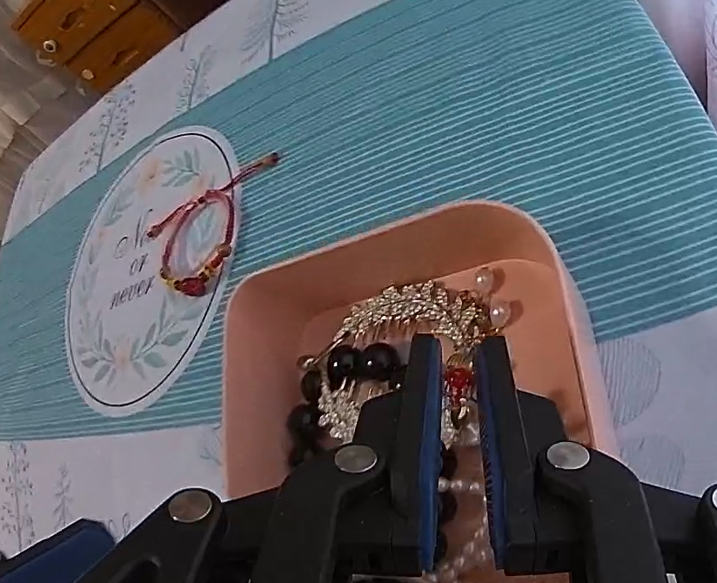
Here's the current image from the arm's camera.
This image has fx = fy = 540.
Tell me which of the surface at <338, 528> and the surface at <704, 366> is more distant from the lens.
The surface at <704, 366>
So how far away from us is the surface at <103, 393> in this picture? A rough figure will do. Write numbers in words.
Three hundred twenty-seven millimetres
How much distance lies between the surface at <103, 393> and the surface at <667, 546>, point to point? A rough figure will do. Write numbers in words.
Three hundred forty-two millimetres
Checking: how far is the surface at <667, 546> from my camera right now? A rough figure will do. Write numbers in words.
Sixty-four millimetres
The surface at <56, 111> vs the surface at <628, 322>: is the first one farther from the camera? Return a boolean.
True
